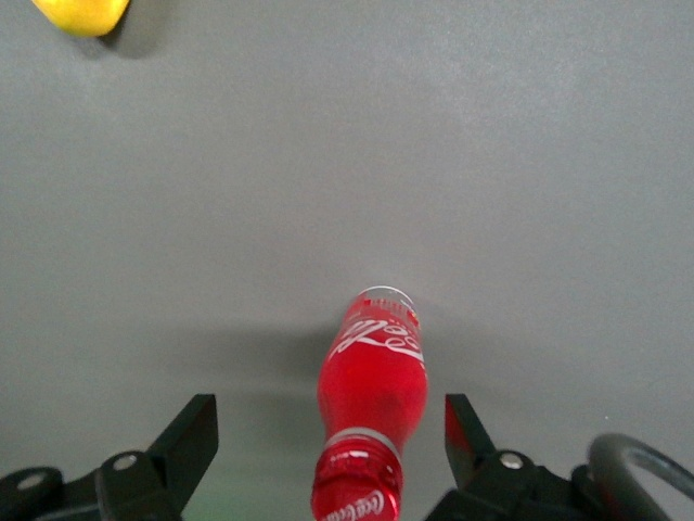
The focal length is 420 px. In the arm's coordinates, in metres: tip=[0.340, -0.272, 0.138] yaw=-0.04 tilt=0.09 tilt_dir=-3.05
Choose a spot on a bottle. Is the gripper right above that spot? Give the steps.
Bottle: pixel (373, 369)
Spot straight below the gripper: (325, 404)
Error right in the image ≈ 0.018 m
Error up in the image ≈ 0.011 m
Image right, in the arm's axes = (cos(yaw), sin(yaw)) = (cos(-0.04), sin(-0.04)) = (0.999, -0.040)
Image up, in the arm's axes = (-sin(yaw), cos(yaw)) = (0.040, 0.999)
Move = error right * image right + error up * image up = 0.018 * (0.999, -0.040) + 0.011 * (0.040, 0.999) = (0.018, 0.010) m
Goal = tip + move = (0.340, -0.272) + (0.018, 0.010) = (0.358, -0.262) m
Length of the move = sqrt(0.018^2 + 0.010^2) = 0.021 m
Lined up (within 0.02 m)? 0.021 >= 0.02, so no
